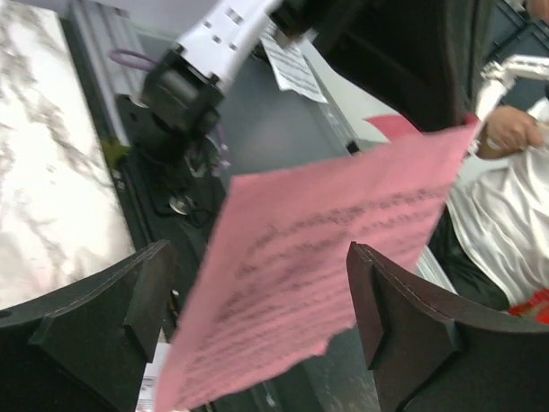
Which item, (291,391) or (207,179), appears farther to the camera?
(207,179)

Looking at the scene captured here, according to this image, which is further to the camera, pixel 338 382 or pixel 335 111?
pixel 335 111

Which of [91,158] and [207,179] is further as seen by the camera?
[207,179]

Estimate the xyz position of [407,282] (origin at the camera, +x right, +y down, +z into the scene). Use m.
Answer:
(0.037, 0.021, 0.098)

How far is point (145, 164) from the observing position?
455mm

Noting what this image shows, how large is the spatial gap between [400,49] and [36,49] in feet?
1.666

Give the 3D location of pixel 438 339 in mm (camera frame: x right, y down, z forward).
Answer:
(32, 26, 68)

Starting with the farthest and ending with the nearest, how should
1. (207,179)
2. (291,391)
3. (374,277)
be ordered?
(207,179)
(291,391)
(374,277)

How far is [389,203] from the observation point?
0.517 ft

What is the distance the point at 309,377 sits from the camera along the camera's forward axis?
1.387ft

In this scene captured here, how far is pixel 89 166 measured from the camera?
0.415 m

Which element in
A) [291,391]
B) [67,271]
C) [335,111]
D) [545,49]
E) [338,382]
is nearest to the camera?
[67,271]

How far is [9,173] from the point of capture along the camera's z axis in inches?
14.10

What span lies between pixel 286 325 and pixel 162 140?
0.320 m

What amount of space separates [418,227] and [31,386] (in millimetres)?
177

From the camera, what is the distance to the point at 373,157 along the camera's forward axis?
131 mm

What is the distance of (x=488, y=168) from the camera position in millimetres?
1176

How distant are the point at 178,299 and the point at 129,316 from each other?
11.82 inches

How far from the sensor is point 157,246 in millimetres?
133

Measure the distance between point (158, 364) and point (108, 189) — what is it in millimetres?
206

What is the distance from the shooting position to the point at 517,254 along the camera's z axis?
37.26 inches

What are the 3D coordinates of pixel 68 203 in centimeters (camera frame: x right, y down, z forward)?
(-22.0, -0.2, 37.5)

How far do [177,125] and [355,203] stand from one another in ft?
0.957
